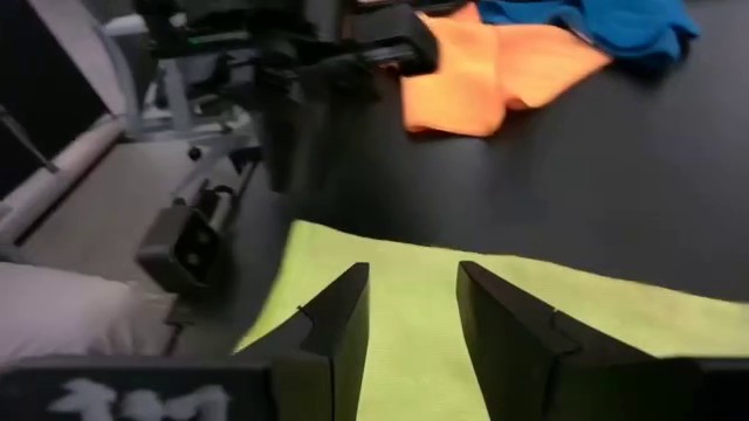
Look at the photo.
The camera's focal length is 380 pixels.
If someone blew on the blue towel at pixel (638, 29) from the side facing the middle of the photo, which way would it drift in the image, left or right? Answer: right
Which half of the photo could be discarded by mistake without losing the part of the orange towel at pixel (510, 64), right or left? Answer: left
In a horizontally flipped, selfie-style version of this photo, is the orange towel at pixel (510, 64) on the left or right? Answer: left
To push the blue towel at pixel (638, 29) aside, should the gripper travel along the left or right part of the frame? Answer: right
